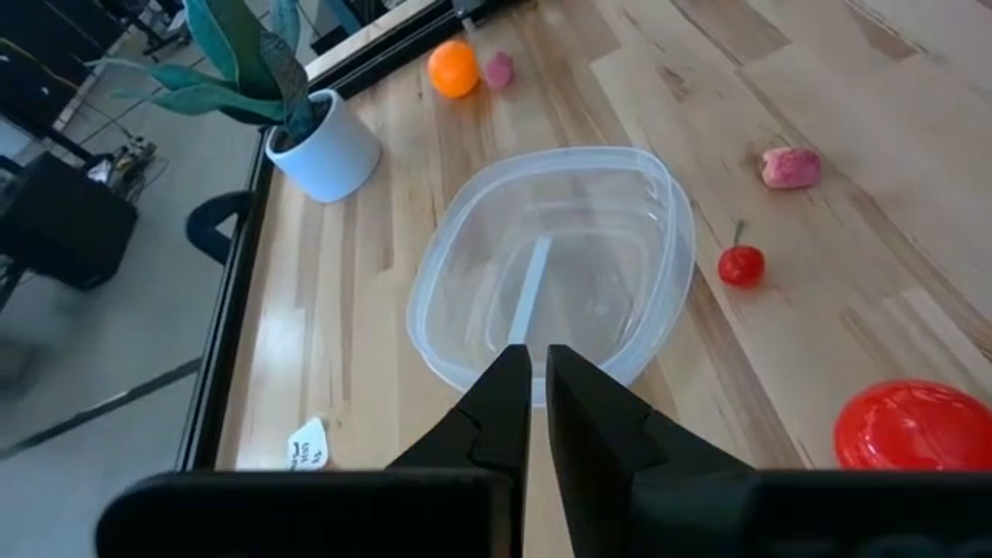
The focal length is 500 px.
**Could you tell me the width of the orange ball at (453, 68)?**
About 4.9 cm across.

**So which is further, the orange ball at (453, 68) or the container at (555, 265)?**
That's the orange ball.

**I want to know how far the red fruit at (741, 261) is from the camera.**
It's about 27.2 cm away.

